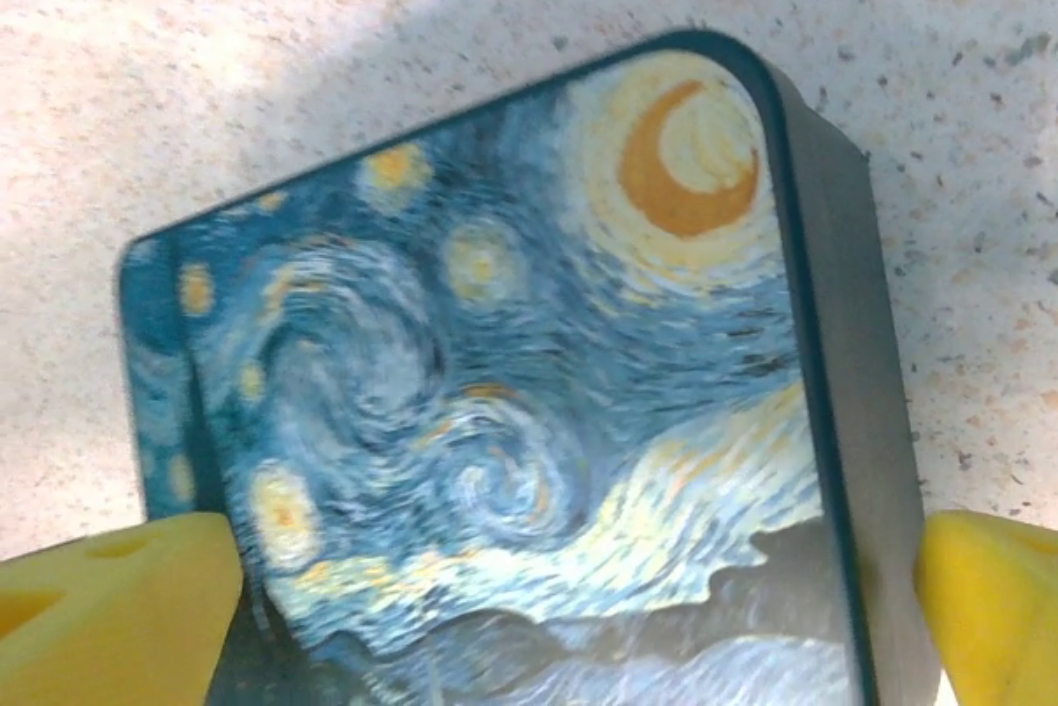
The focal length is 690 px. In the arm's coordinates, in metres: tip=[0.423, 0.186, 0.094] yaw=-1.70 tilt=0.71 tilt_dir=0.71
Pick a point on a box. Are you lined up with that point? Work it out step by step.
Box: at (527, 390)
Going straight down, the gripper lands at: (603, 529)
Error right in the picture ~ -0.014 m
Error up in the picture ~ 0.019 m
Picture right, in the arm's axes = (cos(yaw), sin(yaw)) = (cos(-1.70), sin(-1.70)) = (-0.129, -0.992)
Picture up, in the arm's axes = (-sin(yaw), cos(yaw)) = (0.992, -0.129)
Move = error right * picture right + error up * picture up = -0.014 * (-0.129, -0.992) + 0.019 * (0.992, -0.129) = (0.021, 0.011) m
Goal = tip + move = (0.423, 0.186) + (0.021, 0.011) = (0.444, 0.197) m
Distance to move = sqrt(0.021**2 + 0.011**2) = 0.024 m
Lined up (within 0.02 m)? 0.024 >= 0.02, so no
